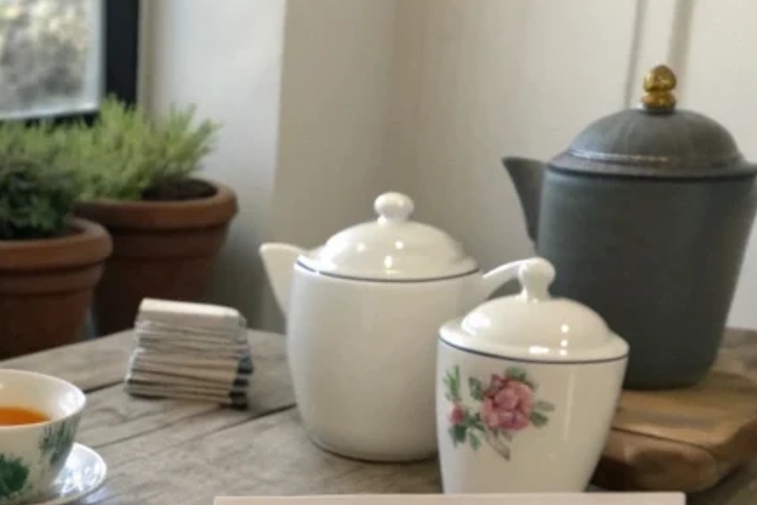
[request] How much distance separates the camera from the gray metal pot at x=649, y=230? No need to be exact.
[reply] 1.3 m
